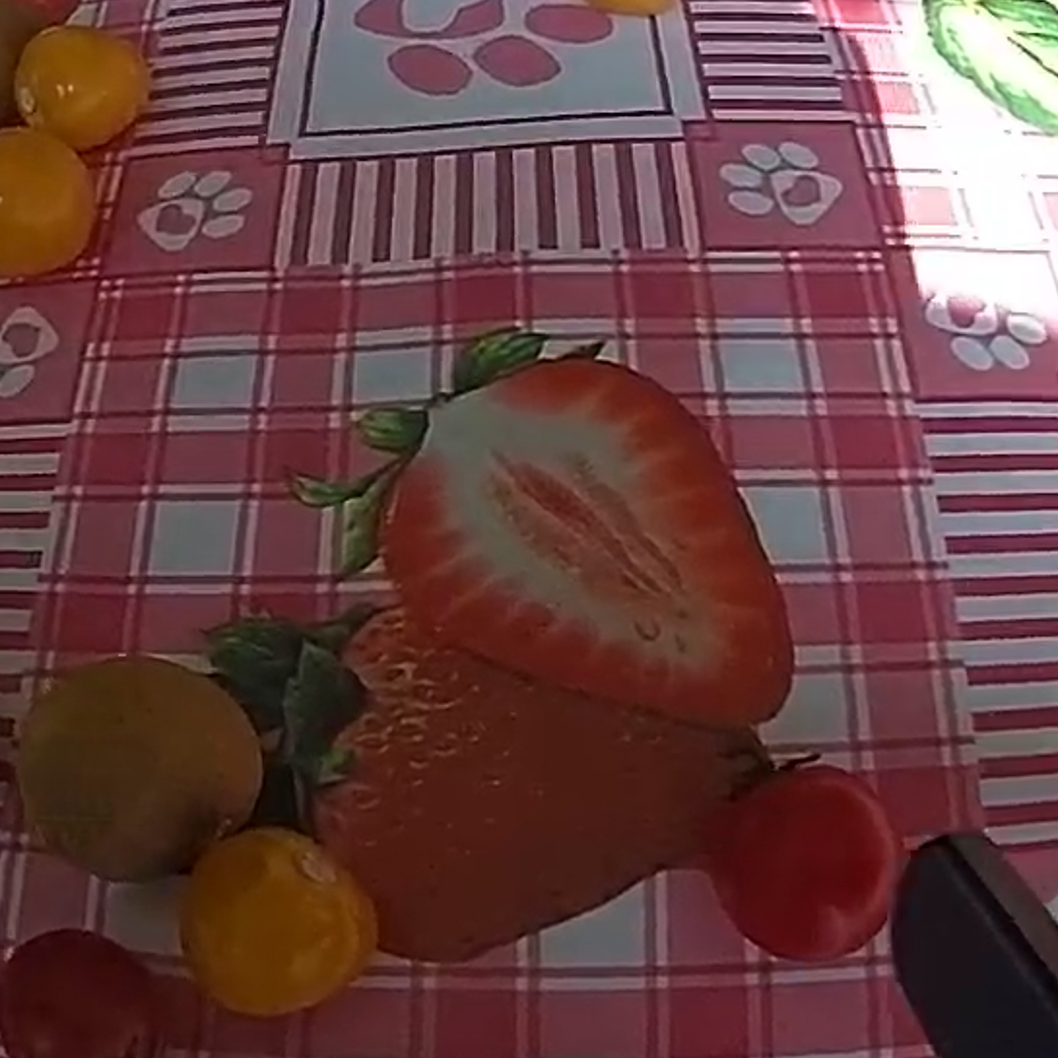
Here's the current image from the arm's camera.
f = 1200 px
Which half of the photo should I crop off to remove the red cherry tomato at (x=804, y=849), right or left?
=> right
If a zoomed-in crop is centered on the yellow tomato at (x=276, y=921) and I want it on the red cherry tomato at (x=804, y=849) instead, which way do I slide the crop, right or left?
=> right
